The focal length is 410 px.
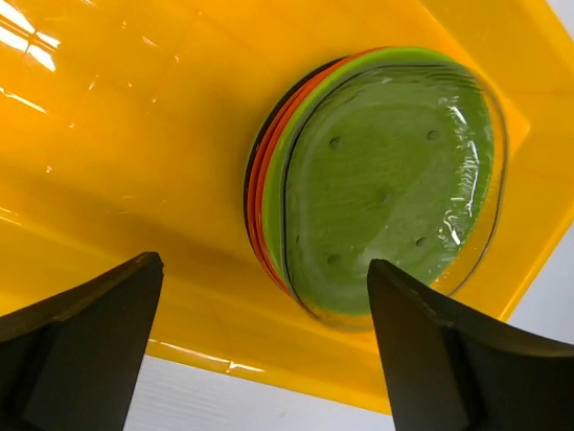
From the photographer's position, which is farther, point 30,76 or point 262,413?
point 262,413

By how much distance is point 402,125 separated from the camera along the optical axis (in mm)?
210

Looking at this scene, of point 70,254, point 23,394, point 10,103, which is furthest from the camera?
point 70,254

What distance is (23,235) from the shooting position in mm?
193

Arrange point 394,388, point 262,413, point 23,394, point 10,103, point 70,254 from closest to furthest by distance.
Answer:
point 23,394, point 394,388, point 10,103, point 70,254, point 262,413

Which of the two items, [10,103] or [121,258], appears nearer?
[10,103]

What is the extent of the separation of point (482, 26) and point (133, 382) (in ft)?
0.83

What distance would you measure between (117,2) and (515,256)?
0.29 meters

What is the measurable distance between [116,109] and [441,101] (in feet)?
0.54

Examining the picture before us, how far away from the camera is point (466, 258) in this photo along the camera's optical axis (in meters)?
0.31

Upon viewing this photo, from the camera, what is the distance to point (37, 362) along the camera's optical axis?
7.5 cm

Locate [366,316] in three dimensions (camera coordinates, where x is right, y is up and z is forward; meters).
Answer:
(0.048, -0.061, 0.250)

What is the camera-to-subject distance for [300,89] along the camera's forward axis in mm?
198

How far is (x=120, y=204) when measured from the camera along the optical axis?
21.4 cm

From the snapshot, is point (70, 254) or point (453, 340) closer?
point (453, 340)

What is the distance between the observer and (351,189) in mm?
213

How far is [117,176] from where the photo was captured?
0.21 metres

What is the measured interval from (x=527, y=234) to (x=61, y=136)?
11.84 inches

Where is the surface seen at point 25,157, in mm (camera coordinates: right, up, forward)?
(-123, 27, 189)

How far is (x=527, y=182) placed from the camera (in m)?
0.31

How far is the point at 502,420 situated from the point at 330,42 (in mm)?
213

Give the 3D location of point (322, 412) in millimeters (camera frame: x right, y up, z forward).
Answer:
(29, -161, 333)

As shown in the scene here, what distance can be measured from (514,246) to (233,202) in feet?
0.68
